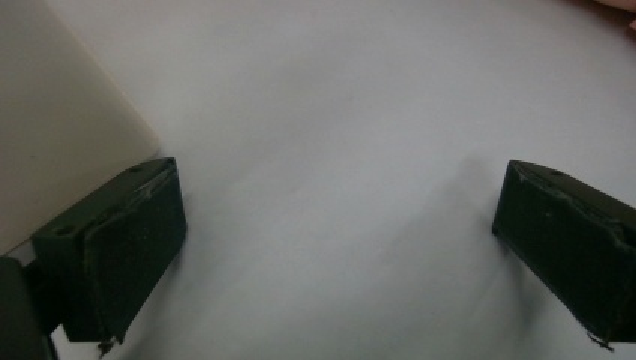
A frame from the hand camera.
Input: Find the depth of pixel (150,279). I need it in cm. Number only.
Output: 7.1
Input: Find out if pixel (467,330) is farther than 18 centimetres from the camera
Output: No
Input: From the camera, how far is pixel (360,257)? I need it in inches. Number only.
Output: 3.7
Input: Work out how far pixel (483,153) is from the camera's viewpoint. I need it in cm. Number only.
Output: 11.0
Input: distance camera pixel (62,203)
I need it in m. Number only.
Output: 0.084
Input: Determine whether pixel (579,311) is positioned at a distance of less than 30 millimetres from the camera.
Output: No
